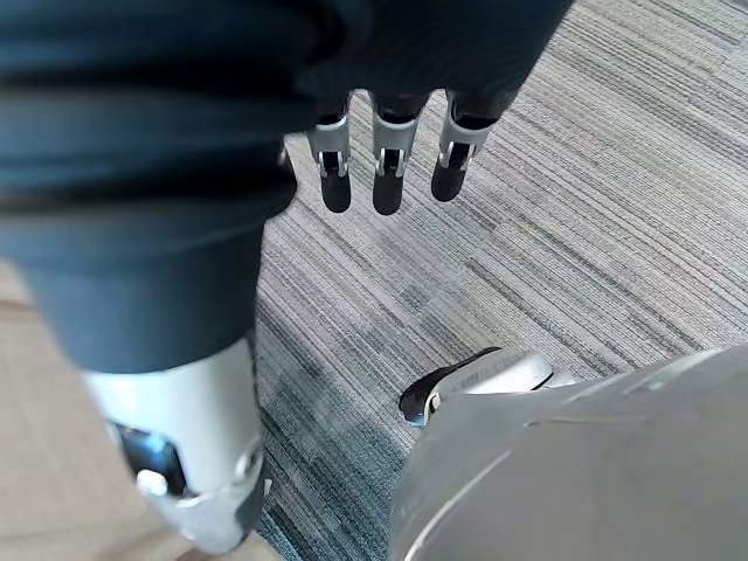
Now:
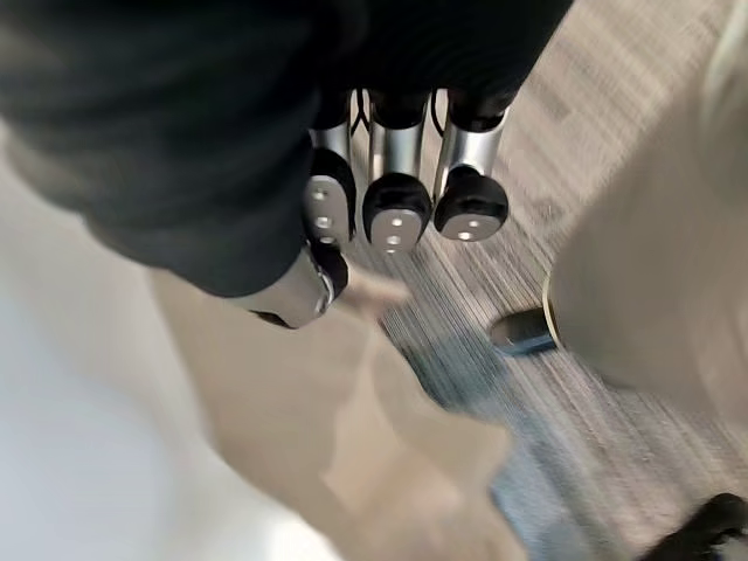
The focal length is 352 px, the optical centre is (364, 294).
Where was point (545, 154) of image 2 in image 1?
[386, 247]
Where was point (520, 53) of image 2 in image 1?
on the gripper
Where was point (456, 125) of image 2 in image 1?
on the gripper
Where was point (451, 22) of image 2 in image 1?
on the gripper
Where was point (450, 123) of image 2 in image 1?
on the gripper
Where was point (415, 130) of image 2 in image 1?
on the gripper
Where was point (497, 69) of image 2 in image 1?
on the gripper
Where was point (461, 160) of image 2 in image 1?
on the gripper
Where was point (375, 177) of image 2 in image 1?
on the gripper
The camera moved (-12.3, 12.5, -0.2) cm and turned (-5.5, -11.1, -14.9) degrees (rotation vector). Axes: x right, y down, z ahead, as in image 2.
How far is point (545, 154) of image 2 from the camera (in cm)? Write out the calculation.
In image 1: (386, 247)
Lens distortion: small
Without the rotation = (386, 247) rotated by (5.5, 11.1, 14.9) degrees = (473, 227)
Shift in y = 227 - 154 = 73 px
Pixels from centre = 227 - 294 = -67 px
Depth = (focal length * move down - pixels from centre * move ahead) / shift = (352 * 12.5 - (-67) * (-0.2)) / 73 = (4400 - 13.4) / 73 = 4386.6 / 73 = 60.1 cm
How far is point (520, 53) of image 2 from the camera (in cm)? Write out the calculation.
In image 1: it moves with the camera, so can't triangulate
Depth ≈ 6.3 cm
